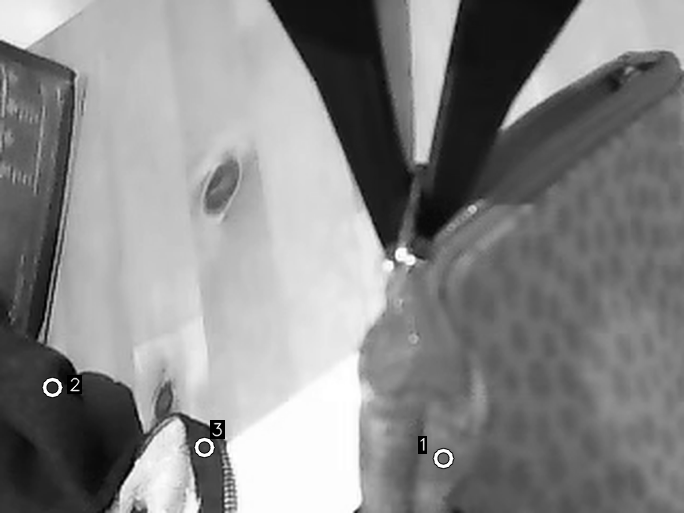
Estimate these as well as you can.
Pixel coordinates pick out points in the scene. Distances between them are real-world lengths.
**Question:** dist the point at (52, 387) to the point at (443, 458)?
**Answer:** 356 millimeters

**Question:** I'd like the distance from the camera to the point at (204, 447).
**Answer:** 432 millimeters

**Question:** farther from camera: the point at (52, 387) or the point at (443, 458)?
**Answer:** the point at (52, 387)

